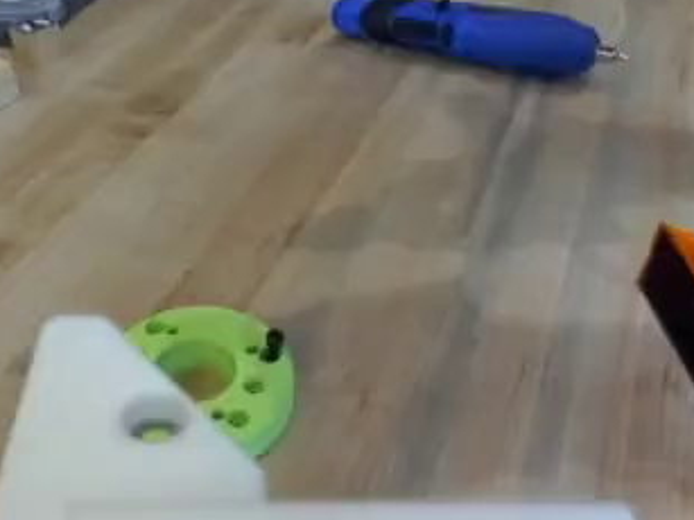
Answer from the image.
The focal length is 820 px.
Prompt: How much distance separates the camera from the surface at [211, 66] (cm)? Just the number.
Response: 63.7

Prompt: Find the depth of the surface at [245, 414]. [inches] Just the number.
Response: 13.7

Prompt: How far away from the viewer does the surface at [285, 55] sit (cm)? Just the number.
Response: 65.3

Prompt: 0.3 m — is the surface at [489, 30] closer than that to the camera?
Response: No.

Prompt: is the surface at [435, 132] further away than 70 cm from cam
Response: No.

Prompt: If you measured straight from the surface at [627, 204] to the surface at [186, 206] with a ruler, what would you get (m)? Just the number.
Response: 0.262

